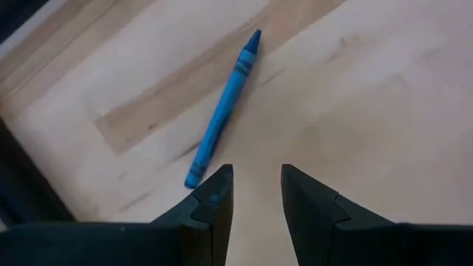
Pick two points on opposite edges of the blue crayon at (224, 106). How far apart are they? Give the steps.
True size: about 9.5 cm
Endpoints: (188, 188), (259, 30)
Size in the image = sqrt((259 - 188)^2 + (188 - 30)^2) = 173 px
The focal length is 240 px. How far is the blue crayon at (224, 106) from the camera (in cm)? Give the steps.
Depth = focal length * true size / size in the image = 240 * 9.5 / 173 = 13.2 cm
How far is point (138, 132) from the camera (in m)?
0.141
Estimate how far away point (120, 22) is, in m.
0.132
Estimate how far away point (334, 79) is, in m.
0.125
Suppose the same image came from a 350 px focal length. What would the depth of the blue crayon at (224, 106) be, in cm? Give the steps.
Depth = focal length * true size / size in the image = 350 * 9.5 / 173 = 19.2 cm
